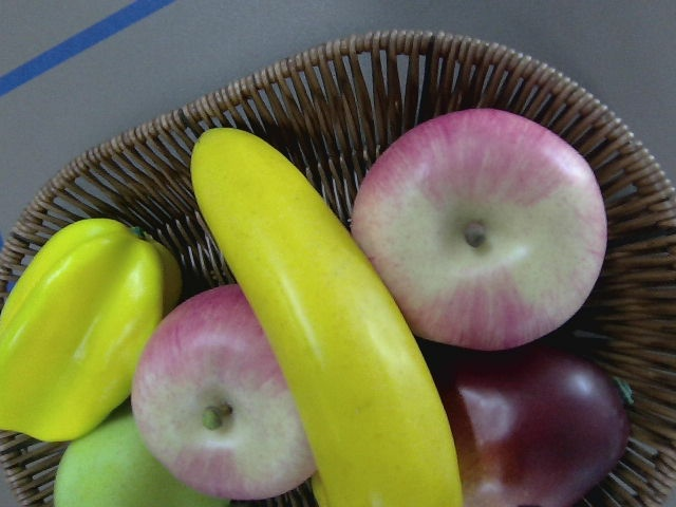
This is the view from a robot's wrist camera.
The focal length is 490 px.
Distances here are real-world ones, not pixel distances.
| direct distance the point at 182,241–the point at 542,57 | 192 mm. |
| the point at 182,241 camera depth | 250 mm. |
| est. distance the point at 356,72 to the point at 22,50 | 206 mm. |
